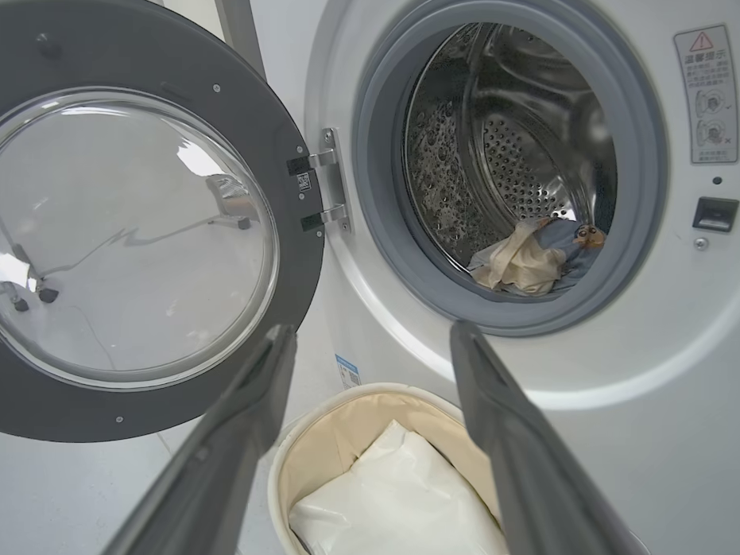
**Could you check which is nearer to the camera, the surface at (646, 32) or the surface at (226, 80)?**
The surface at (646, 32) sits closer.

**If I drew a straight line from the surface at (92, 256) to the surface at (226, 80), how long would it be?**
It's about 23.2 centimeters.

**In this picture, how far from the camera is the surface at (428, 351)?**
Maybe 56.3 centimeters.

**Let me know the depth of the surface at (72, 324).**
Roughly 40.0 centimeters from the viewpoint.

